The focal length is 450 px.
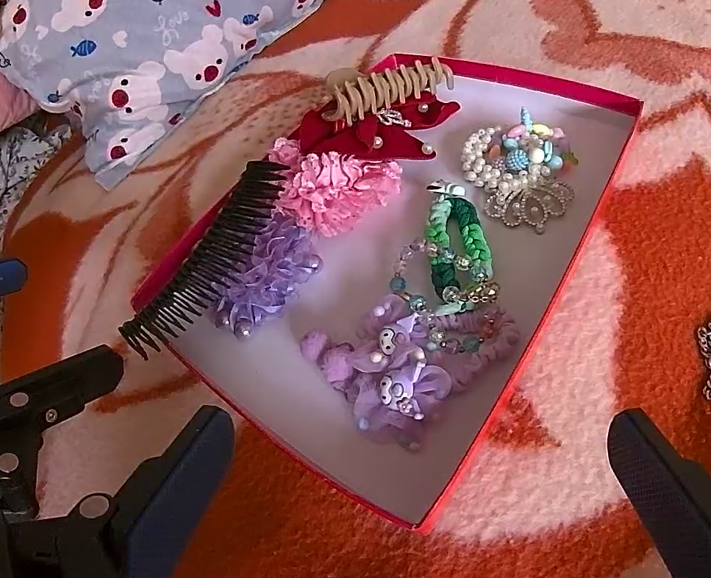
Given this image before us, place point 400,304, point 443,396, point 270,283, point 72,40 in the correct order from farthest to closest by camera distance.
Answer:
point 72,40 → point 270,283 → point 400,304 → point 443,396

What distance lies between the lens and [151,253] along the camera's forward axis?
0.313 m

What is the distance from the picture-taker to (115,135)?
41.5 cm

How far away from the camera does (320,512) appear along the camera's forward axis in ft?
0.613

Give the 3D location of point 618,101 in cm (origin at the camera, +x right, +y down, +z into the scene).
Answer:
(17.4, -12.7, 25.0)

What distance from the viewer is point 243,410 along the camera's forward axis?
21.1 cm

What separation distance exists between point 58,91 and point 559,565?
572 millimetres

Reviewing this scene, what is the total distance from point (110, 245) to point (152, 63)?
0.193m

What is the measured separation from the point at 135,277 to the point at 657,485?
0.323 meters

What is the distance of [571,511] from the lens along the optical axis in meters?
0.156

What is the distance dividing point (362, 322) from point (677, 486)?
0.592 ft

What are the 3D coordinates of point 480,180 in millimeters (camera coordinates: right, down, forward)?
(74, -65, 258)

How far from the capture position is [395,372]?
0.189 m

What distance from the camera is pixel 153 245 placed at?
1.041ft

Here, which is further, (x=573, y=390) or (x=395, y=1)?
(x=395, y=1)

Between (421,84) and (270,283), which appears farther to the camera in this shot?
(421,84)

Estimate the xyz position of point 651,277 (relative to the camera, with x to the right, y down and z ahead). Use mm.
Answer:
(157, -6, 205)

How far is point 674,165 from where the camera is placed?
0.237 m

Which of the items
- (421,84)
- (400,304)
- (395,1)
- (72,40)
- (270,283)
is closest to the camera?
(400,304)

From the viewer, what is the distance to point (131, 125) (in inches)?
16.32

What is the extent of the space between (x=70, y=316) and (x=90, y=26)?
29.3 cm

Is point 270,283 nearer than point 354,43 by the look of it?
Yes

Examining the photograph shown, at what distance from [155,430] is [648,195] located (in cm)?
31.3
